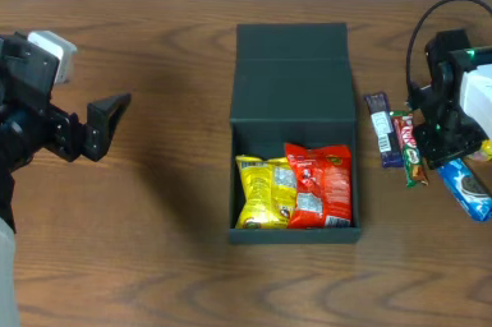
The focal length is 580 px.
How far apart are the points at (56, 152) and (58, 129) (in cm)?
3.8
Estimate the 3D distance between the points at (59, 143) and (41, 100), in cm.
5.0
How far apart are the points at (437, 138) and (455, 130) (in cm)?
4.9
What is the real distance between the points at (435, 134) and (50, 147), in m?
0.519
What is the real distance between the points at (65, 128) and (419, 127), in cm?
50.5
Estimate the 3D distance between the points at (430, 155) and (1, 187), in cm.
57.4
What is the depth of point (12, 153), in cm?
57.2
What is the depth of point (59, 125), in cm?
60.2
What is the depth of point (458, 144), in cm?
85.0
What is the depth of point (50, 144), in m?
0.632
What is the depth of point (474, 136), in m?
0.871
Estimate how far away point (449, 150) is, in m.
0.866
